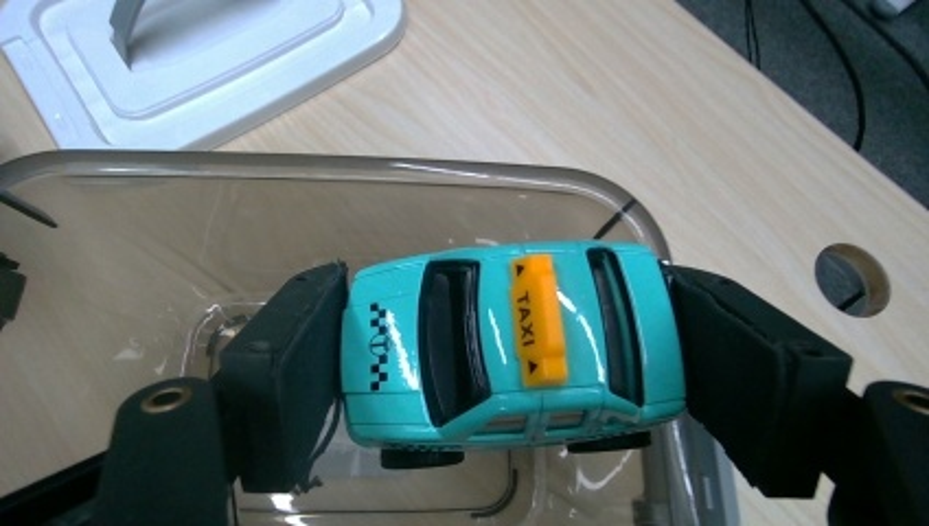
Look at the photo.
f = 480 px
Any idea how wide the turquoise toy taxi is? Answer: 0.032 meters
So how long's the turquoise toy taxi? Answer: 0.055 meters
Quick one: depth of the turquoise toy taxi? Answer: 0.071 meters
